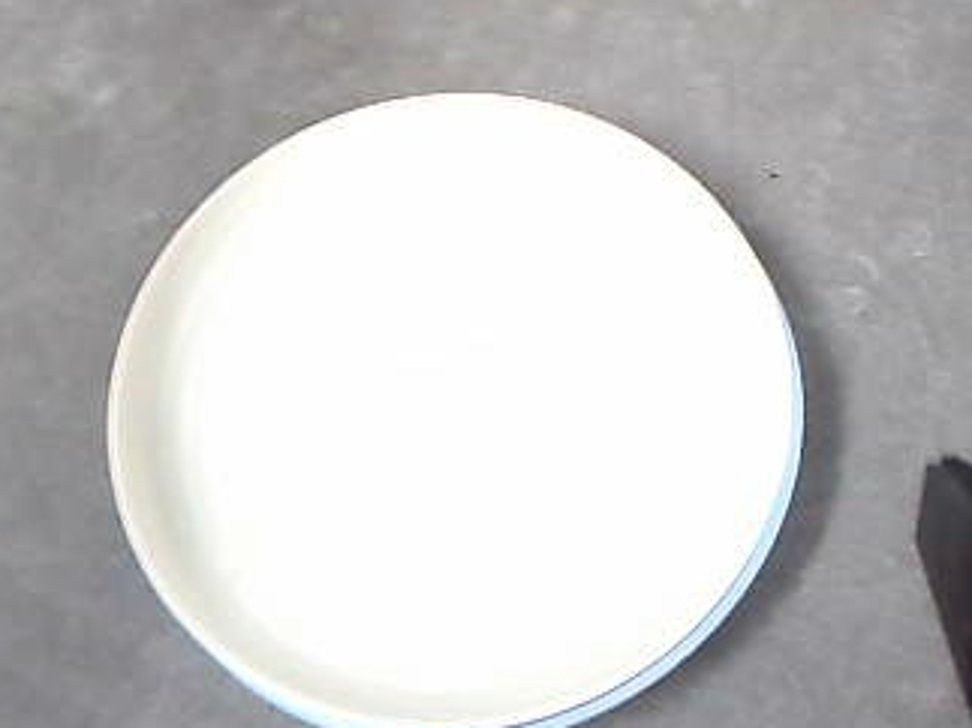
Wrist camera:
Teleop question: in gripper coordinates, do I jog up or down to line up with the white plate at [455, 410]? Go down.
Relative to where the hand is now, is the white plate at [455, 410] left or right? Hmm, right.
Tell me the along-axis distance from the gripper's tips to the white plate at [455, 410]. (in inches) That'd be 10.5 inches.
